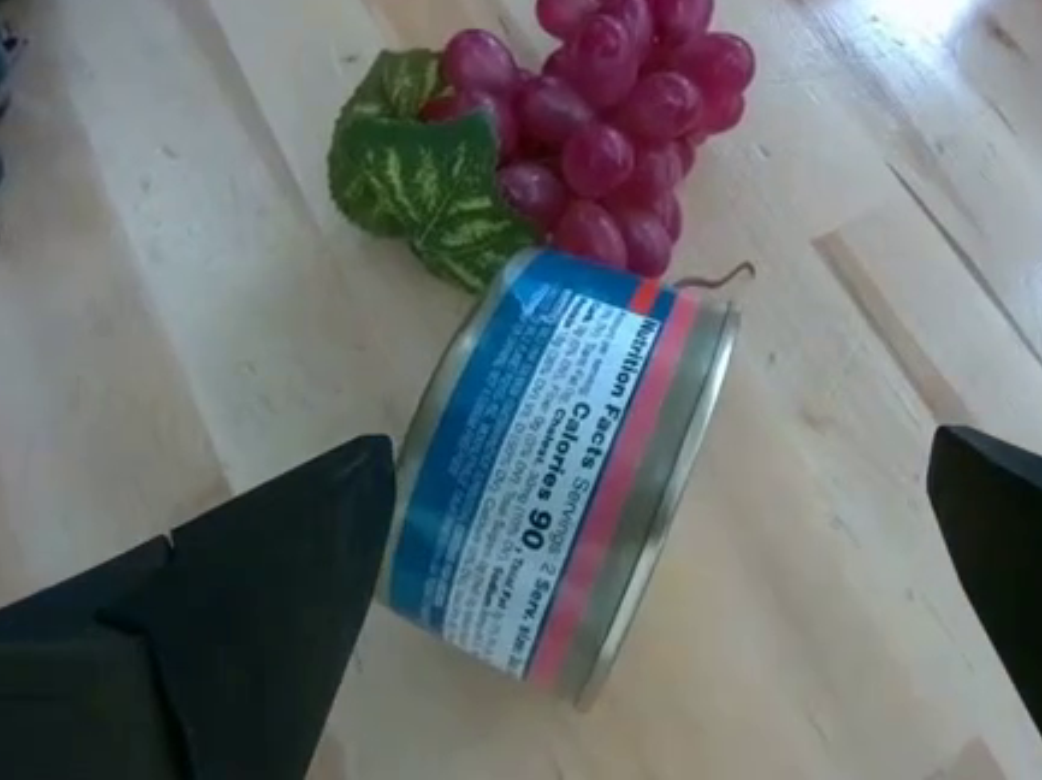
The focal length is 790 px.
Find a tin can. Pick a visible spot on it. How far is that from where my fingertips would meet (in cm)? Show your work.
Where the fingertips would meet: pixel (683, 474), depth: about 10.9 cm
Tin can: pixel (559, 506), depth: about 12.1 cm
Ahead = object depth - fingertip depth = 12.1 - 10.9 = 1.2 cm
Right of the fingertips: about -1.8 cm
Down from the fingertips: about 0.7 cm
Total distance = sqrt(ahead^2 + right^2 + down^2) = sqrt(1.2^2 + (-1.8)^2 + 0.7^2) = 2.3 cm
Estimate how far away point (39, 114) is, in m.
0.219
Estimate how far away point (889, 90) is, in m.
0.278
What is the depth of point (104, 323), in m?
0.199
